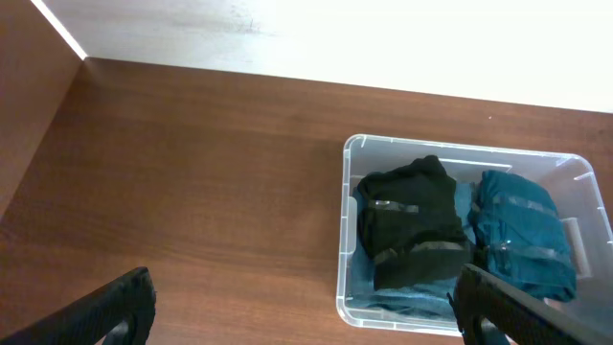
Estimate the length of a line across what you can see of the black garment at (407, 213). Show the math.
Actual size ≈ 16.9 cm
Endpoints: (397, 168), (423, 281)
Size in pixels = sqrt((423 - 397)^2 + (281 - 168)^2) = 116 px
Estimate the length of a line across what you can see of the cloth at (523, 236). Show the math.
Actual size ≈ 13.0 cm
Endpoints: (483, 246), (562, 227)
Size in pixels = sqrt((562 - 483)^2 + (246 - 227)^2) = 81 px
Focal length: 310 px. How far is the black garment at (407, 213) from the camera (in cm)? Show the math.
Distance from the camera = focal length * actual size / size in pixels = 310 * 16.9 / 116 = 45.2 cm
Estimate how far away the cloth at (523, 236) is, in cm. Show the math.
Distance from the camera = focal length * actual size / size in pixels = 310 * 13.0 / 81 = 49.8 cm
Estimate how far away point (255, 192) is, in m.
0.60
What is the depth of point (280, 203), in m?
0.59
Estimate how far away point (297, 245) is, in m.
0.56
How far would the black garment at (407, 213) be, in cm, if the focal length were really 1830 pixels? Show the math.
Distance from the camera = focal length * actual size / size in pixels = 1830 * 16.9 / 116 = 266.6 cm
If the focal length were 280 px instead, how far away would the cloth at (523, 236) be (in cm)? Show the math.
Distance from the camera = focal length * actual size / size in pixels = 280 * 13.0 / 81 = 44.9 cm
